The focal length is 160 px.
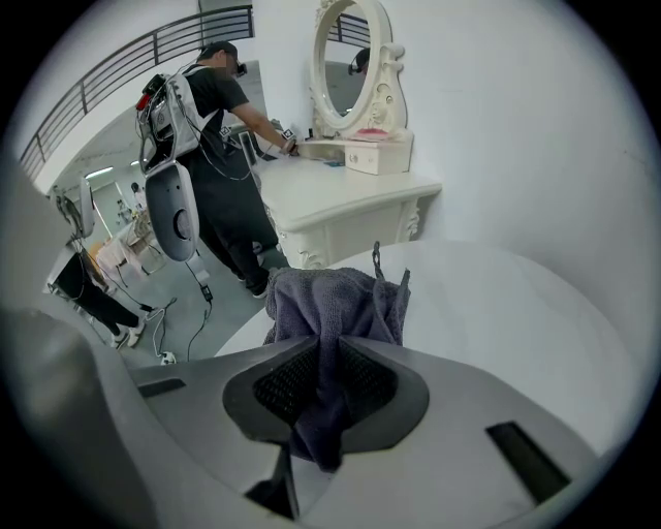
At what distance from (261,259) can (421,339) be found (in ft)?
4.518

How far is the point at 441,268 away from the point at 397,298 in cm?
8.3

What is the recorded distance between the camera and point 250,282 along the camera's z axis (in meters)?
1.027

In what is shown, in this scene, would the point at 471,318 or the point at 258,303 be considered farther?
the point at 258,303

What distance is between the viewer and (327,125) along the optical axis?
2.070ft

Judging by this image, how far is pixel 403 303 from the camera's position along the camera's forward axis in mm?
120

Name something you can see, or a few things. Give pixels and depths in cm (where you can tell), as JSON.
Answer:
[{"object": "cloth", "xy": [336, 301], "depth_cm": 11.2}, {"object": "tabletop", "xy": [497, 309]}]

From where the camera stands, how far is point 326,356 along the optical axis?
100mm

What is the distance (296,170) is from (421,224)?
1.584 feet

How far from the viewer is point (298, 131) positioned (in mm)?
1006

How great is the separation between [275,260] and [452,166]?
50.64 inches

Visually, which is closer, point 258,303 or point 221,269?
point 258,303

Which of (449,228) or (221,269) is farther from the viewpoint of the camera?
(221,269)

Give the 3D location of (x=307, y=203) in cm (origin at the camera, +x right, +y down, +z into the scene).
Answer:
(-4.6, -11.3, 28.9)

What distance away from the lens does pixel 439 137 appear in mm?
304

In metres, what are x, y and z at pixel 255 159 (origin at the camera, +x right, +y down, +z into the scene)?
(-0.540, -0.727, 0.937)

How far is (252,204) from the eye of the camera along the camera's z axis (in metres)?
1.010

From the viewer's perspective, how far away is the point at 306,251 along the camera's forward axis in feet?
1.020
